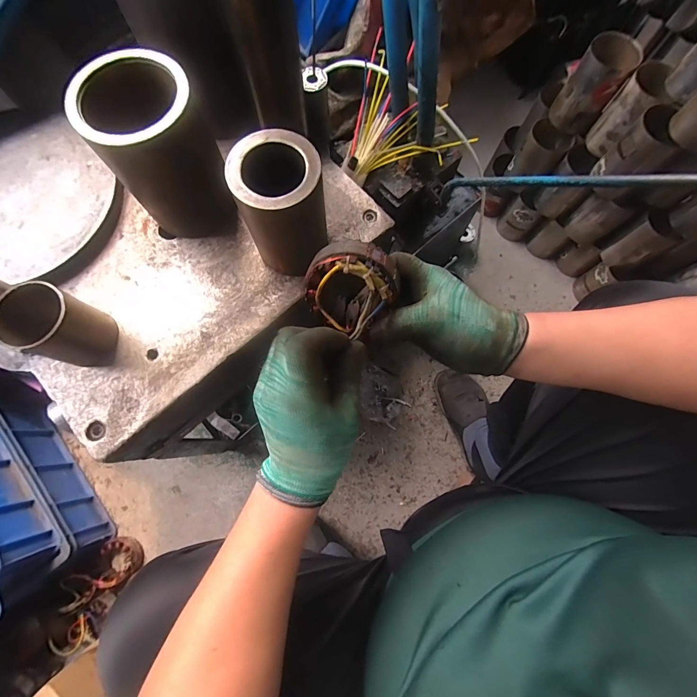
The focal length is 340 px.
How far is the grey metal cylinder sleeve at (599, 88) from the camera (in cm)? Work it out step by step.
Endpoints: (629, 35), (558, 130)
Physical size ≈ 23.3 cm
Size in pixels = √((629 − 558)² + (130 − 35)²) = 119 px
Depth = focal length × physical size ÷ size in pixels = 340 × 23.3 ÷ 119 = 66.6 cm
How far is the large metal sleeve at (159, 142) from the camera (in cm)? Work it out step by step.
Endpoints: (87, 63), (232, 227)
Physical size ≈ 24.7 cm
Size in pixels = √((232 − 87)² + (227 − 63)²) = 219 px
Depth = focal length × physical size ÷ size in pixels = 340 × 24.7 ÷ 219 = 38.3 cm
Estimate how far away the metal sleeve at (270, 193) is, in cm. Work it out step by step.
Endpoints: (244, 137), (303, 275)
Physical size ≈ 16.4 cm
Size in pixels = √((303 − 244)² + (275 − 137)²) = 150 px
Depth = focal length × physical size ÷ size in pixels = 340 × 16.4 ÷ 150 = 37.2 cm
